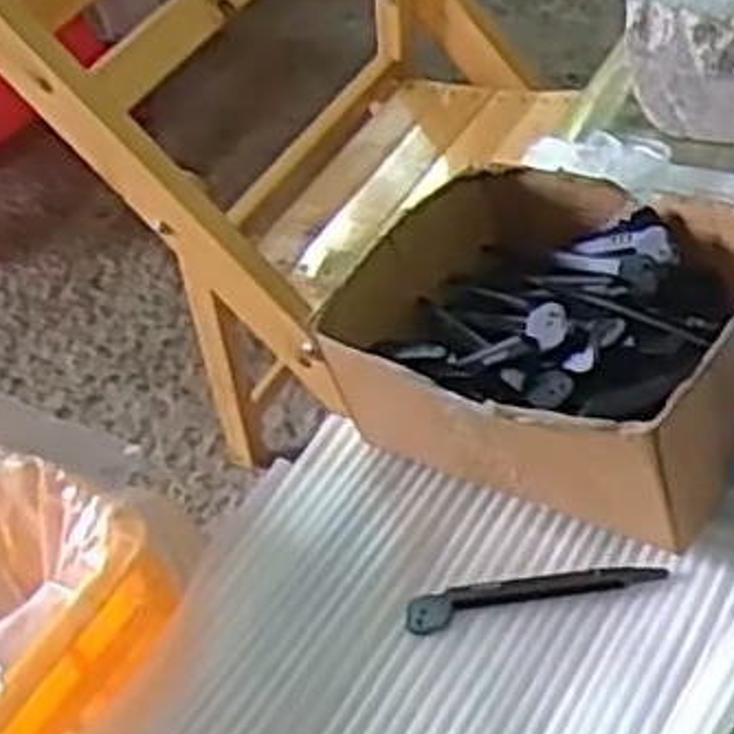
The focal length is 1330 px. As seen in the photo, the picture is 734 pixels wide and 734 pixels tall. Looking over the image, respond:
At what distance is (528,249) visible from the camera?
0.577 metres

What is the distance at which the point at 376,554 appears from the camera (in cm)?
53.7

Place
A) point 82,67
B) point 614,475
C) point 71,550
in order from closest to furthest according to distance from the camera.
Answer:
point 614,475
point 71,550
point 82,67

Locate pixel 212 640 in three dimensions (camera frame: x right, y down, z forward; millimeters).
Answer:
(-56, 103, 516)

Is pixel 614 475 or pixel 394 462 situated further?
pixel 394 462

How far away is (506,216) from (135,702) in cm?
24.8

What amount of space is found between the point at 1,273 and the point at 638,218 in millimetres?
1204

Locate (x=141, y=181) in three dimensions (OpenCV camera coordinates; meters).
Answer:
(-0.163, -0.138, 1.017)

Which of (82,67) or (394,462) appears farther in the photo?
(82,67)

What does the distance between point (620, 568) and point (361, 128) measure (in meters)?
0.775

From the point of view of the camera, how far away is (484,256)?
22.93 inches

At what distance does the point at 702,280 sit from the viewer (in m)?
0.520

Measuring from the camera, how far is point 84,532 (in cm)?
53.8

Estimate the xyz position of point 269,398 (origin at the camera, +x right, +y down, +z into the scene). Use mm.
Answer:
(-92, 31, 1325)

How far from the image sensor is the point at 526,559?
0.513m

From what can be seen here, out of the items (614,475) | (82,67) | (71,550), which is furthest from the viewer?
(82,67)

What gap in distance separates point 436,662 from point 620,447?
111 millimetres

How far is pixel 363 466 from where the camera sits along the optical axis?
0.561 metres

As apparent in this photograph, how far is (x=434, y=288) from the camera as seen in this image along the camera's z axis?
569 millimetres

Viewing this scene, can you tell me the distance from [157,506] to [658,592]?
196 millimetres

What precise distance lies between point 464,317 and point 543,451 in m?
0.097

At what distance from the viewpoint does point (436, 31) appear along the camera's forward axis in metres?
1.194
